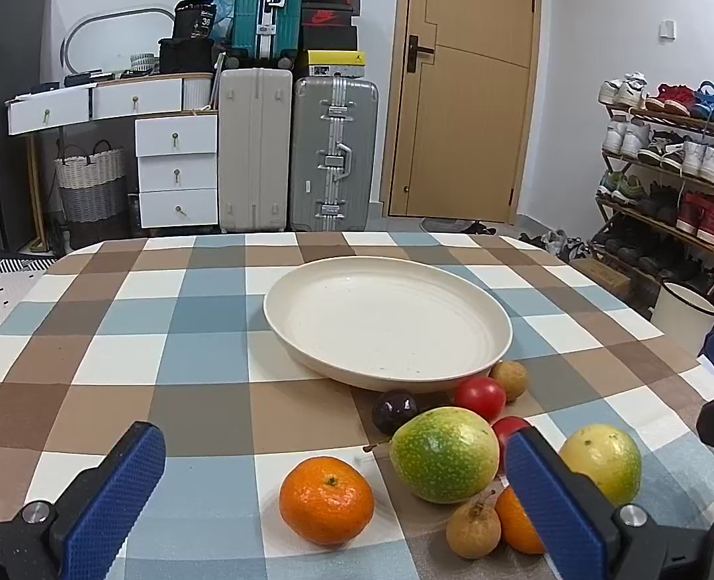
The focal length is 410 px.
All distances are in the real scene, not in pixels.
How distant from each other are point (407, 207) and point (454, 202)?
1.288 ft

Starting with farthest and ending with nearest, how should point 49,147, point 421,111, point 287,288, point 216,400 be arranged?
point 421,111 → point 49,147 → point 287,288 → point 216,400

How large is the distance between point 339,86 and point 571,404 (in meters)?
2.044

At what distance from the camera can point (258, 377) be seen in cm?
28.5

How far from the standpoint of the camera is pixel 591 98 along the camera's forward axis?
7.470 feet

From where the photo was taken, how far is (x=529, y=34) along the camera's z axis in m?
2.619

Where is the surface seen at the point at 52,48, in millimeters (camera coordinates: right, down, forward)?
(-2080, -1741, 1862)

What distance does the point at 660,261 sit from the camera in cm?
139.4

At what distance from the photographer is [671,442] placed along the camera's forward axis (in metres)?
0.238

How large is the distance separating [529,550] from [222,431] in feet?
0.626

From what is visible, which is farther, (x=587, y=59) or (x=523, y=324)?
(x=587, y=59)

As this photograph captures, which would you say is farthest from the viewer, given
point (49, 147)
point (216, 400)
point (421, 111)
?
point (421, 111)

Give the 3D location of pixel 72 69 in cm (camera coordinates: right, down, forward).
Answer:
(-192.5, -157.0, 199.0)

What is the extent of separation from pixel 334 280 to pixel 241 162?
6.036 feet

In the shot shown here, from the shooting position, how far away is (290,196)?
2219 millimetres

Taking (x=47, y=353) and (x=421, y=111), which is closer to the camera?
(x=47, y=353)

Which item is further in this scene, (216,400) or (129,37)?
(129,37)

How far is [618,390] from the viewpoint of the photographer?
30.2 cm

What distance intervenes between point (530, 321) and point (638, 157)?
1.511 m

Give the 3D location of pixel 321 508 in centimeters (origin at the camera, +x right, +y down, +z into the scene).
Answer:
(-1.4, 9.5, 15.9)

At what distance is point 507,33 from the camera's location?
102.15 inches

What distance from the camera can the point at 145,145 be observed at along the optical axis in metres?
1.846

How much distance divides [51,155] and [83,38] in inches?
35.99
